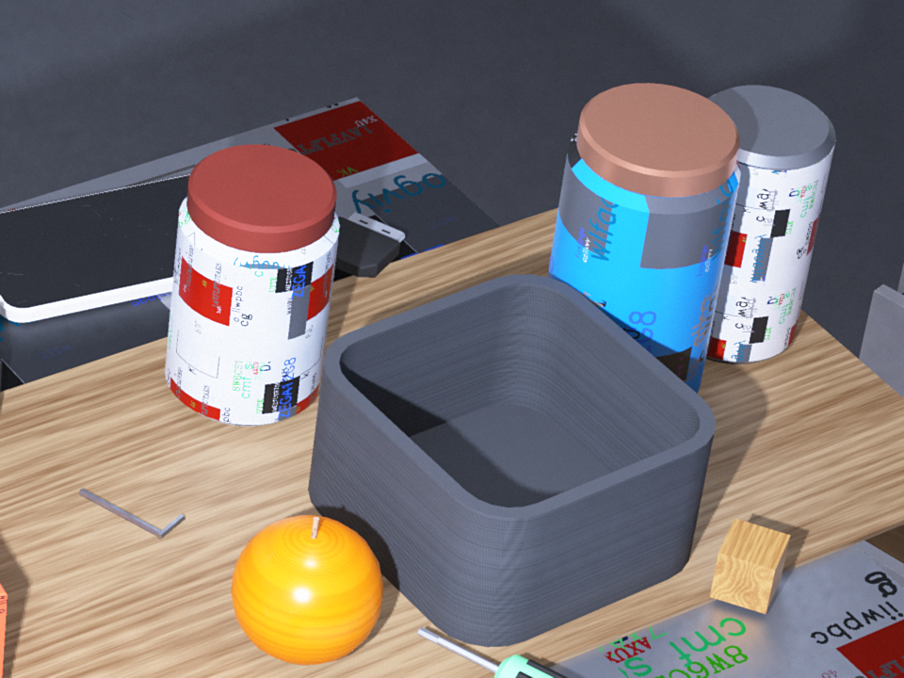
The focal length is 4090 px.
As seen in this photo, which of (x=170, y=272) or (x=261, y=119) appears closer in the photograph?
(x=170, y=272)

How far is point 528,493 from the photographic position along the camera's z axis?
1.853 meters

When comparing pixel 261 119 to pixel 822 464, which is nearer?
pixel 822 464

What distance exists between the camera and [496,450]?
1.875 metres

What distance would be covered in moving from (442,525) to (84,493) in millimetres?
174

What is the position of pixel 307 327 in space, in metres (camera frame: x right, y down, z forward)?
(-0.065, -0.005, 1.844)

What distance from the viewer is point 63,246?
1.957 metres

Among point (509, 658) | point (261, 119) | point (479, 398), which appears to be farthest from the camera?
point (261, 119)

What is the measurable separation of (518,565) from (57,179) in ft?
5.379

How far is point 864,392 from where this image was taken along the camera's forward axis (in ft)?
6.387

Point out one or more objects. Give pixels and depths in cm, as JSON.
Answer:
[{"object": "jar", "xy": [650, 217], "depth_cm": 182.5}, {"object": "bin", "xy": [509, 438], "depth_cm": 188.4}]

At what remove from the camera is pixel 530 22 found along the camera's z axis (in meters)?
3.597

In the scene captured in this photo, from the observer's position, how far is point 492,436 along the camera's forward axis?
1883 millimetres

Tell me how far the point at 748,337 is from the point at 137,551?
0.326 m

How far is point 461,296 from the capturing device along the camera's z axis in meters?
1.847

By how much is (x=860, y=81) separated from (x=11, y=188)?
77.1 centimetres

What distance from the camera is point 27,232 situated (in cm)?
196.3

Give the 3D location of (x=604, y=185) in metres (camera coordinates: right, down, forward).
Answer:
(0.068, -0.069, 1.831)
